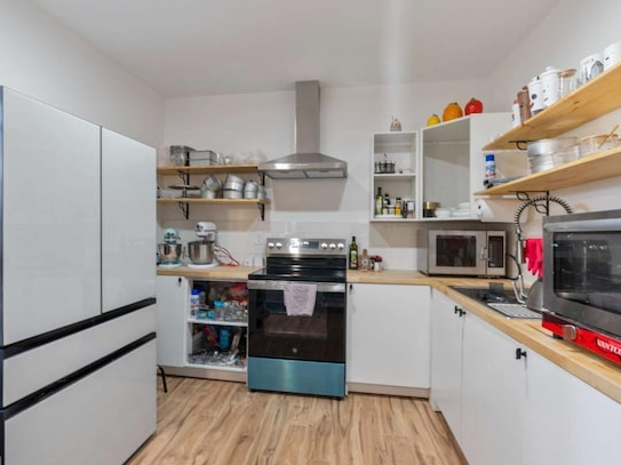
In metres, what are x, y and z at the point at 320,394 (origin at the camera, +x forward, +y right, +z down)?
(2.26, 0.07, 1.16)

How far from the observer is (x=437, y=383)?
207cm

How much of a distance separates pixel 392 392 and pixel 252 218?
1830mm

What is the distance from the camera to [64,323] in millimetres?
1183

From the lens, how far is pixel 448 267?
2.37 m

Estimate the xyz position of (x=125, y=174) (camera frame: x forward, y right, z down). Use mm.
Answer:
(1524, -917, -288)

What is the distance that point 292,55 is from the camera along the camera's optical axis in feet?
7.60

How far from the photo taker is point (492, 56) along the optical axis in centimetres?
238

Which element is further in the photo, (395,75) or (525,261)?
(395,75)

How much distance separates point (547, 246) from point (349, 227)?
5.84 feet

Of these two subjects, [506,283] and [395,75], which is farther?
[395,75]

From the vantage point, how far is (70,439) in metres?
1.20

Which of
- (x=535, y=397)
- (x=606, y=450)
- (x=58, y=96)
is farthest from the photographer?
(x=58, y=96)

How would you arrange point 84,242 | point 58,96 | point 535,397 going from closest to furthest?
point 535,397
point 84,242
point 58,96

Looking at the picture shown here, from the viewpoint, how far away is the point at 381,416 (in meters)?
2.08

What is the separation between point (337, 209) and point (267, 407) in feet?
5.47

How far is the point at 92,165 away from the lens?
1321 mm

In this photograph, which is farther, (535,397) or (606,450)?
(535,397)

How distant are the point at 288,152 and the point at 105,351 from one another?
2122 millimetres

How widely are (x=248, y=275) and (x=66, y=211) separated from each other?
4.28 feet

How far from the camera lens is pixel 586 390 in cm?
83

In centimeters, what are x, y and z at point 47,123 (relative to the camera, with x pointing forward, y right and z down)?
(112, -97, -40)

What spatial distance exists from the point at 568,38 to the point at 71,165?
8.11 ft
